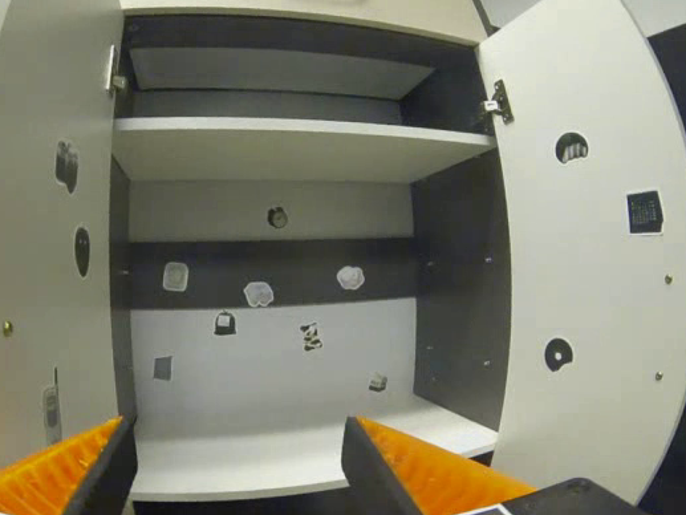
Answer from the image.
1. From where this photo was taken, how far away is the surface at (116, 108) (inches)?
14.4 in
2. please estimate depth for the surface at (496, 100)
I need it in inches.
19.0 in
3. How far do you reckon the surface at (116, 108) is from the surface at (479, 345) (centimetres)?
56.2 cm
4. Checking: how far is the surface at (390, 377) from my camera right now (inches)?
28.2 in
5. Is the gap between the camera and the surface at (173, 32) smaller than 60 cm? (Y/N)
Y
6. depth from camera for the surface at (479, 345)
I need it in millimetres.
563 mm
